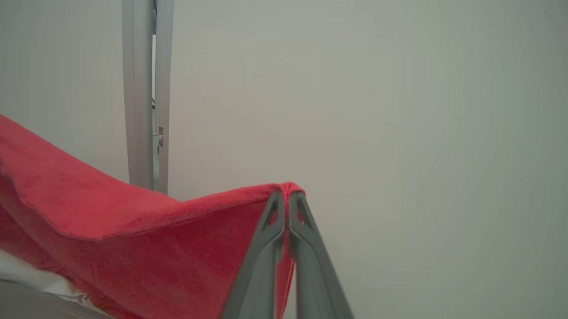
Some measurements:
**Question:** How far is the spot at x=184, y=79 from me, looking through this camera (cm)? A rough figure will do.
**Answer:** Approximately 38 cm

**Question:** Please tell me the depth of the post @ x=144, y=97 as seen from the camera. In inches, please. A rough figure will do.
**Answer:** Approximately 17 in

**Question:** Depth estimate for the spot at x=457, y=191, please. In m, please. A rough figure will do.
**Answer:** Approximately 0.30 m

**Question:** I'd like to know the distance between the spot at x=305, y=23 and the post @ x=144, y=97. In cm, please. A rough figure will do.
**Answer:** Approximately 33 cm

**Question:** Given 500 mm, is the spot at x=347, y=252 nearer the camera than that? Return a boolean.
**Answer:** True

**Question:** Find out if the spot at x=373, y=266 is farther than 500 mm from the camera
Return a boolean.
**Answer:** False

